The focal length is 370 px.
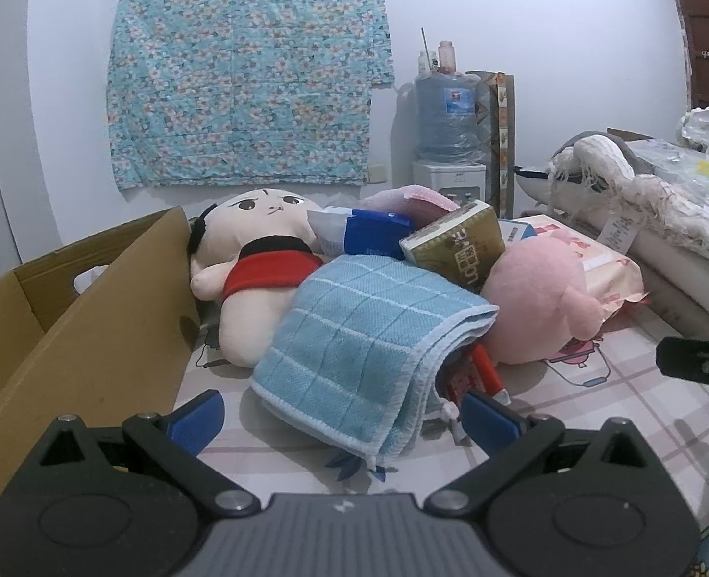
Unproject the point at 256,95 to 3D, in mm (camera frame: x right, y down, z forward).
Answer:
(-405, -815, 1352)

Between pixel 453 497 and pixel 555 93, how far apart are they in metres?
2.00

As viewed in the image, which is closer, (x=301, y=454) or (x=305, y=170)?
(x=301, y=454)

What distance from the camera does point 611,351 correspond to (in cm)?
29.7

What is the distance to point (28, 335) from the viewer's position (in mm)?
350

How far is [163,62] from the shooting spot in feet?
3.92

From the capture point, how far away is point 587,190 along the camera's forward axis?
17.39 inches

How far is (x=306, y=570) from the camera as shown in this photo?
0.137 feet

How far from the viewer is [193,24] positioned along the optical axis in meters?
1.14

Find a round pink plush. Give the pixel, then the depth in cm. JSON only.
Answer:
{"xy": [536, 302], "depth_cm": 25.8}

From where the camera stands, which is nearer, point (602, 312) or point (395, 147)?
point (602, 312)

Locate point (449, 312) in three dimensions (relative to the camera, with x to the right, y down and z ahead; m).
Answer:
(0.066, 0.017, 0.248)

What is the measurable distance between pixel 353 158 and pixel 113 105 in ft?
3.77

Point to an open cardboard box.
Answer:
(70, 336)

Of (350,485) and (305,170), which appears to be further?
(305,170)

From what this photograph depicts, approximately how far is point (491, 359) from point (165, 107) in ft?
5.29

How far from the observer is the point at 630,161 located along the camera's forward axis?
1.236ft

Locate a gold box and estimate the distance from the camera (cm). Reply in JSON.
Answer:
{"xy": [457, 253], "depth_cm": 30.8}

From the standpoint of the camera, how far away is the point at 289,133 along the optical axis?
1461 millimetres

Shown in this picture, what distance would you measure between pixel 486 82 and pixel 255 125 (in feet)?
3.31

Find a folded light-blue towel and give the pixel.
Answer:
(364, 346)
